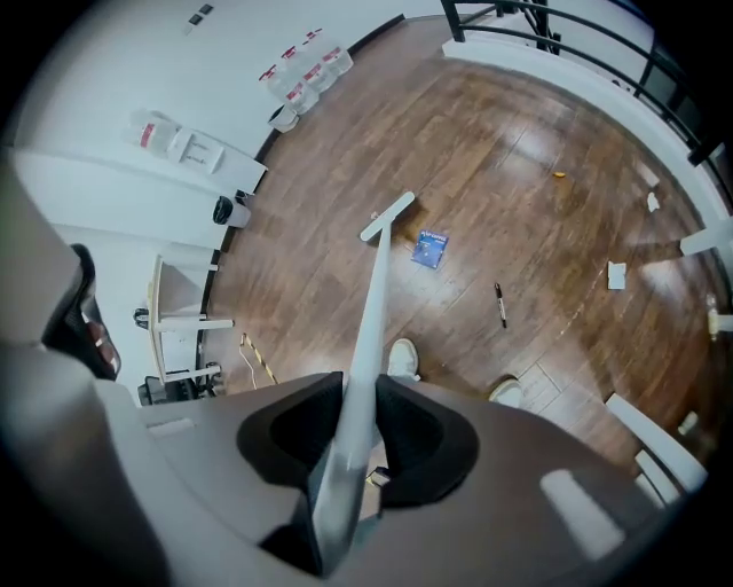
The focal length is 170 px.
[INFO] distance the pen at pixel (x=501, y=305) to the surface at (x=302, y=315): 888 mm
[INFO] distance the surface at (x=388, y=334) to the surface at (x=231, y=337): 1648 mm
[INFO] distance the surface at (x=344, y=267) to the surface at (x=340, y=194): 394 mm
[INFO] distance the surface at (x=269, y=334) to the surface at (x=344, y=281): 708 mm
